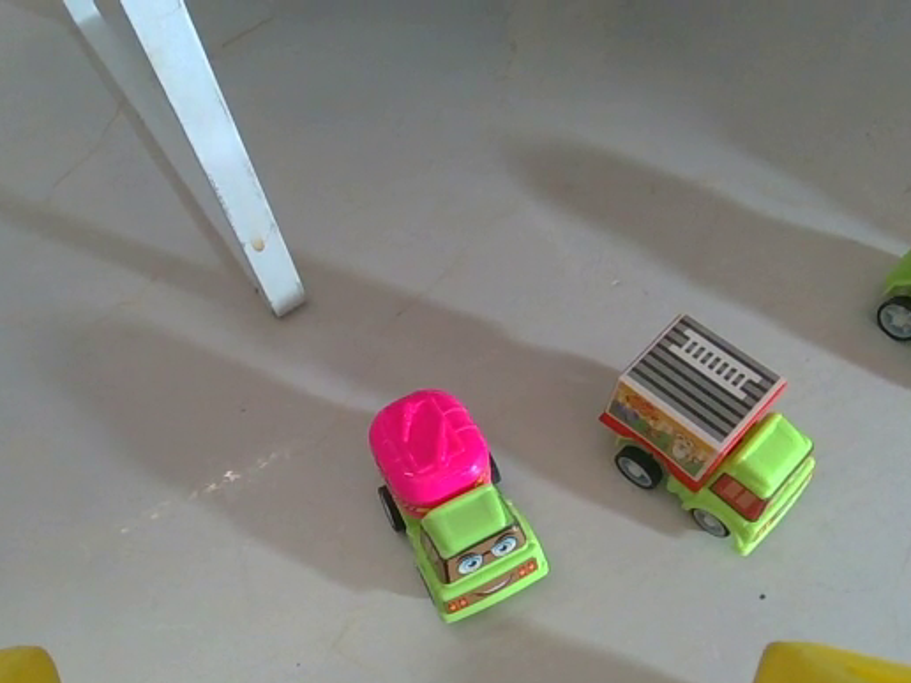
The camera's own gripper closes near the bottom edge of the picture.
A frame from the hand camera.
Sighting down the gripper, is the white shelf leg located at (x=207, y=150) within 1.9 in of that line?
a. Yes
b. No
b.
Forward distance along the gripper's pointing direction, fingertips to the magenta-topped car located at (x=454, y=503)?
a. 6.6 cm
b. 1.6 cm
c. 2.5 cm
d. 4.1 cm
a.
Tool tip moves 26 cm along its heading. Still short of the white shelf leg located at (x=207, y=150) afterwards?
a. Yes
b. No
b.
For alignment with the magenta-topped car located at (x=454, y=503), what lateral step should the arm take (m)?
right: 0.012 m
